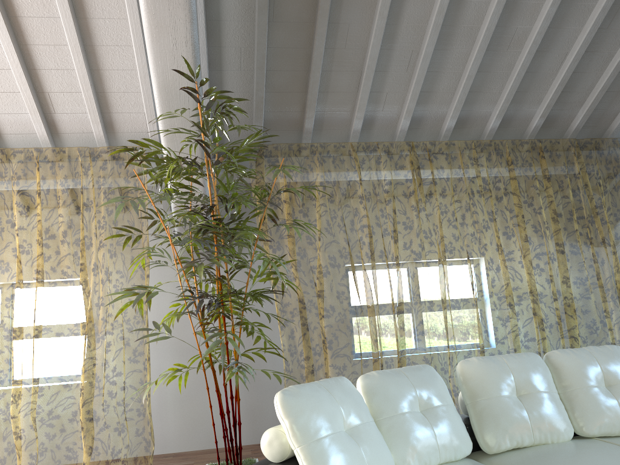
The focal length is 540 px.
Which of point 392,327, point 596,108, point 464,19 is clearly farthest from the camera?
point 392,327

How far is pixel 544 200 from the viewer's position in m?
10.1

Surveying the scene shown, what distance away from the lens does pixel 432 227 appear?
10277 mm

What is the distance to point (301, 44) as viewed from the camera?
3992 mm

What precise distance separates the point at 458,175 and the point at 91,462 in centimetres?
872

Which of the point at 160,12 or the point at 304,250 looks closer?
the point at 160,12

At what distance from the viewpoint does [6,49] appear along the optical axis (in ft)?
12.0

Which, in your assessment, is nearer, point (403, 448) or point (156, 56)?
point (403, 448)

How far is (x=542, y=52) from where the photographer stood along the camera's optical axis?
4355 millimetres

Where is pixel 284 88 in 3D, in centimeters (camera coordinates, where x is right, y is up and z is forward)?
(-20, 115, 430)

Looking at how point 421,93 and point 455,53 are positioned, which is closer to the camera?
point 455,53

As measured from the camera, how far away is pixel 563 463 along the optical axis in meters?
2.14

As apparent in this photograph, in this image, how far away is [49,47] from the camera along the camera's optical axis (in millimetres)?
3746

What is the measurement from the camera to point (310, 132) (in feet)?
15.2

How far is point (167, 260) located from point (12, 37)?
227cm

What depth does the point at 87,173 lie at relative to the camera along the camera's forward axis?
11.2 m

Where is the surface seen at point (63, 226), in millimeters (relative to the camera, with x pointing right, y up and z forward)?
(-5205, 122, 11355)

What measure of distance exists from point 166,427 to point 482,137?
3.93 metres

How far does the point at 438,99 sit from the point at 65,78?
9.76 feet

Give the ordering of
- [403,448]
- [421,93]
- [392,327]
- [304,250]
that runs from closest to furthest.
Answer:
[403,448], [421,93], [392,327], [304,250]

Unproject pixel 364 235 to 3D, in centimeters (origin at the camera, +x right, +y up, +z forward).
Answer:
(102, -6, 1001)

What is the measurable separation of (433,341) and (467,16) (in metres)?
6.56

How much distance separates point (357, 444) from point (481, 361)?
0.89 meters
